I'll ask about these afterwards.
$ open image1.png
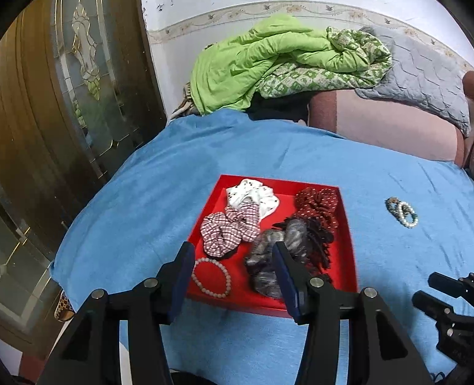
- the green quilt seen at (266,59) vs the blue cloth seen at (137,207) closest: The blue cloth.
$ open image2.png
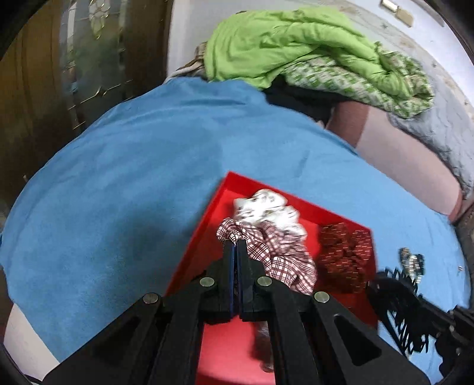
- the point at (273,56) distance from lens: 0.424 metres.
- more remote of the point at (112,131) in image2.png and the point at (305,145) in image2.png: The point at (305,145) in image2.png.
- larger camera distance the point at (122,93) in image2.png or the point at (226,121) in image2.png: The point at (122,93) in image2.png.
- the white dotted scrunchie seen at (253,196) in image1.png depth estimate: 0.301 metres.
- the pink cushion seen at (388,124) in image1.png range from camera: 0.487 metres.
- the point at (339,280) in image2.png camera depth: 0.176 metres.
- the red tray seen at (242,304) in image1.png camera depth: 0.187 metres.
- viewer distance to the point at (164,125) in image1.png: 1.085 metres.
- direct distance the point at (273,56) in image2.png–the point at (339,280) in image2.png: 0.586 metres.
